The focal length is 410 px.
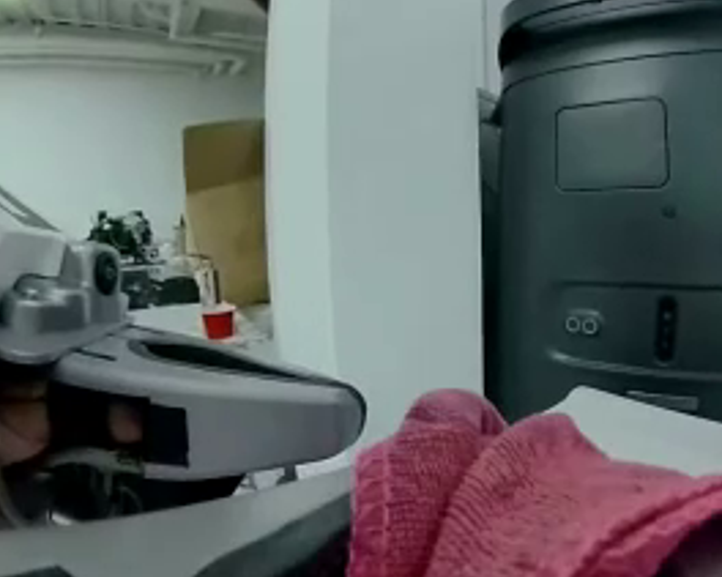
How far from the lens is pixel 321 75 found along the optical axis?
45.6cm

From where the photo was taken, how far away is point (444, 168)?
0.538 metres

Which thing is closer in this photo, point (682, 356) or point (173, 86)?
point (682, 356)

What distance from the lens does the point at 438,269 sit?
55.4cm

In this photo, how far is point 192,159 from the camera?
1.380m

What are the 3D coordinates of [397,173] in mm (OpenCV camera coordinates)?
(44, -144, 505)

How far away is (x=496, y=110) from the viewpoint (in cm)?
65.3

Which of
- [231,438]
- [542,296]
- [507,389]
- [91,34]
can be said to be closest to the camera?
[231,438]

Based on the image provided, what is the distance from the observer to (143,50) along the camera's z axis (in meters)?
3.038

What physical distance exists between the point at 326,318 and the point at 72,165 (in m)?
3.552

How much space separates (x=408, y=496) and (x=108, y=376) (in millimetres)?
95

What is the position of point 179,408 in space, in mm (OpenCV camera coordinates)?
(-55, 36, 123)

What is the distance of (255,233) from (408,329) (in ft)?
3.714

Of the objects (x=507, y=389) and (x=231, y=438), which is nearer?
(x=231, y=438)

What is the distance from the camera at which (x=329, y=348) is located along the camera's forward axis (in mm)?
506

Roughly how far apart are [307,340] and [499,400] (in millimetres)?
332

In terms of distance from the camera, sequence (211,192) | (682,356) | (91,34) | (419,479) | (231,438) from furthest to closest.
(91,34)
(211,192)
(682,356)
(231,438)
(419,479)

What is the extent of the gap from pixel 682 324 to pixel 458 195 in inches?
14.04

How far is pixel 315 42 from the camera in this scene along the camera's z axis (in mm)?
464

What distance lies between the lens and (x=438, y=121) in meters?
0.525

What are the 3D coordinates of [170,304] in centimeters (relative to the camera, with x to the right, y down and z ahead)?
(-50.4, 4.7, 109.0)

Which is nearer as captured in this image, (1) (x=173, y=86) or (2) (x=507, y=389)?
(2) (x=507, y=389)

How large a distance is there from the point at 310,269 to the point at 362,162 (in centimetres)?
14.9
